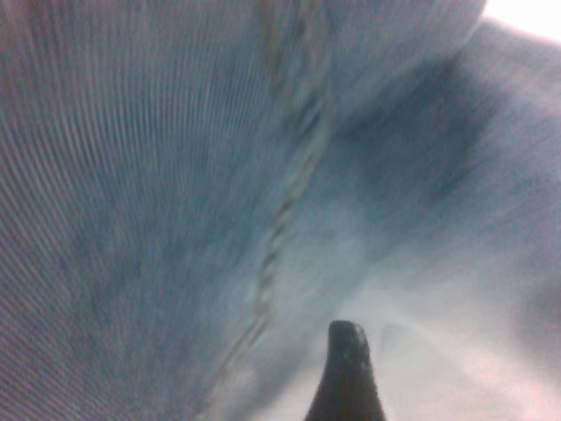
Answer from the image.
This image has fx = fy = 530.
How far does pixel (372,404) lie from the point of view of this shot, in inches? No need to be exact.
3 in.
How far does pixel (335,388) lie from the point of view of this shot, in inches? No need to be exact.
4 in.
